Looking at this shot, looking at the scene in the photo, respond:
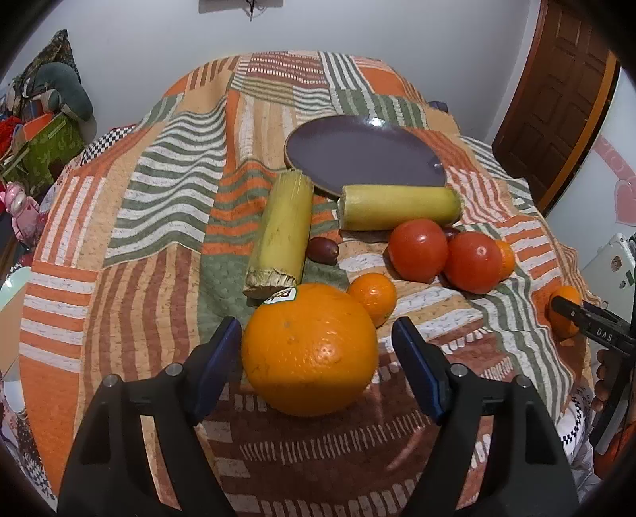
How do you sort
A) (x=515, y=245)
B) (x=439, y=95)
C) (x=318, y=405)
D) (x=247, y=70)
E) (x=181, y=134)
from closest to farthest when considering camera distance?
(x=318, y=405) < (x=515, y=245) < (x=181, y=134) < (x=247, y=70) < (x=439, y=95)

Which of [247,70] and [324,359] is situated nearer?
[324,359]

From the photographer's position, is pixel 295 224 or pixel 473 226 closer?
pixel 295 224

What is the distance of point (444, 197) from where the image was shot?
0.177 metres

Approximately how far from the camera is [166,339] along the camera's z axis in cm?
11.7

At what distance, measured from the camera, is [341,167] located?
0.835ft

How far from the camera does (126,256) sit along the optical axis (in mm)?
164

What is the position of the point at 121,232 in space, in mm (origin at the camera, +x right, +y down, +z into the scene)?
(-196, -24, 184)

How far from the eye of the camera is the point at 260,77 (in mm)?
371

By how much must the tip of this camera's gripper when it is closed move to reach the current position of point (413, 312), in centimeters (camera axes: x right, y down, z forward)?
(6.2, 0.2, 1.9)

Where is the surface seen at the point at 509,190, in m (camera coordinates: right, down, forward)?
(0.297, -0.103, 0.283)

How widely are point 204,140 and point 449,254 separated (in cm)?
32.6

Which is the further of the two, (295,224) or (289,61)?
(289,61)

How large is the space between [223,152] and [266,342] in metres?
0.259

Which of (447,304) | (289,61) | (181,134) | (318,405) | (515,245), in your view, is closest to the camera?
(318,405)

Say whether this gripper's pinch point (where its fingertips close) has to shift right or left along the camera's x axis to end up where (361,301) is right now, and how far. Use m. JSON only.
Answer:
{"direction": "right", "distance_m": 0.024}

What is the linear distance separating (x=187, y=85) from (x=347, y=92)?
0.340 m

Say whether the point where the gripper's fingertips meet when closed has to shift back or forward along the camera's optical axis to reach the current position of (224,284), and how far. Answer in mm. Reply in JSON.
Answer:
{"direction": "forward", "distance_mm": 25}

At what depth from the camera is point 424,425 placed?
96 mm

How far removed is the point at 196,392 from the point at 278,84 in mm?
487

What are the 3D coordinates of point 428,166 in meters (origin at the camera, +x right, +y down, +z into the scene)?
(0.135, -0.111, 0.265)

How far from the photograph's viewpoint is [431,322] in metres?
0.140

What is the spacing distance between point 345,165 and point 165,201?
19.5 centimetres

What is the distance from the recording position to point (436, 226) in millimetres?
160

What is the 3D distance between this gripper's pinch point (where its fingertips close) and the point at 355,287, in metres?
0.028

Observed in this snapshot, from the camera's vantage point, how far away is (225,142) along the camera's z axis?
0.889 ft

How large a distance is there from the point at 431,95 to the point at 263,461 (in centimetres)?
187.1
